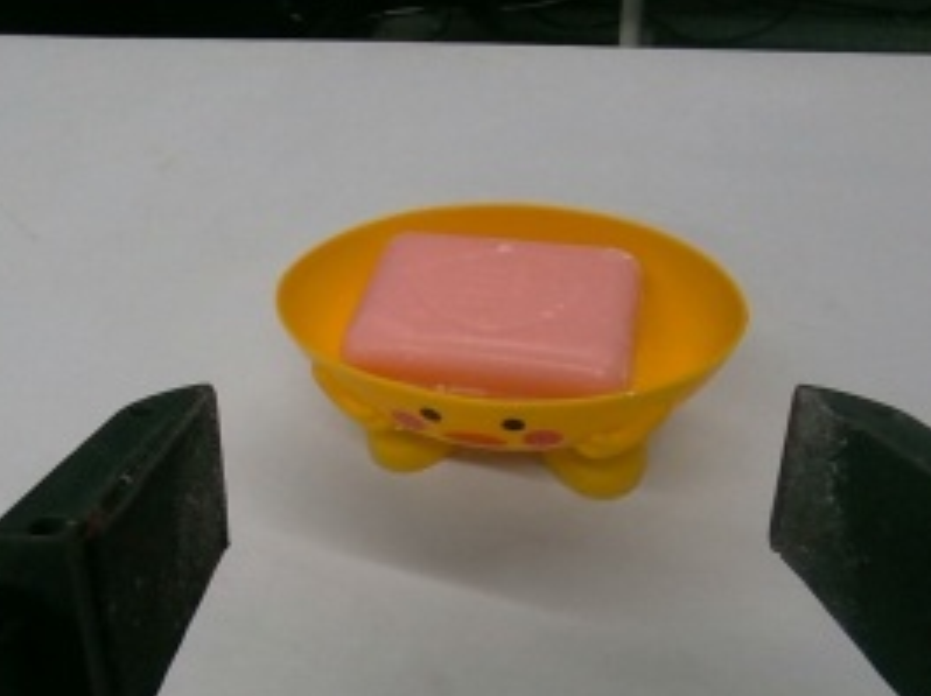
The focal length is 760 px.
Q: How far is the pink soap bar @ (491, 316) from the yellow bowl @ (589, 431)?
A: 0.040 m
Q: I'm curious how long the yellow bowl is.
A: 0.116 m
